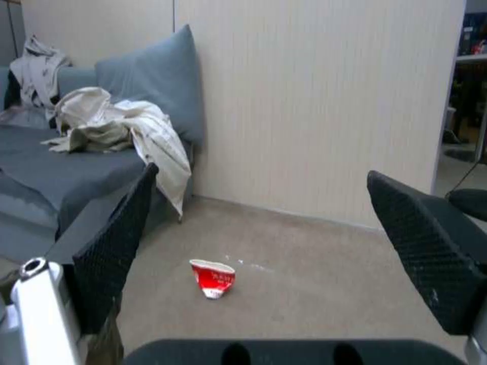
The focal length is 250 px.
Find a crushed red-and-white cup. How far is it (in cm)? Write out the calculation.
Pixel: (213, 279)
Opposite edges: (195, 277), (233, 283)
Apparent size = √((233 - 195)² + (283 - 277)²) = 38 px
Physical size ≈ 13.1 cm
Distance = focal length · physical size / apparent size = 250 · 13.1 / 38 = 86.2 cm
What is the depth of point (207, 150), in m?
1.402
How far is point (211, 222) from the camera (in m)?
1.224
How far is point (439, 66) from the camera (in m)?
0.974
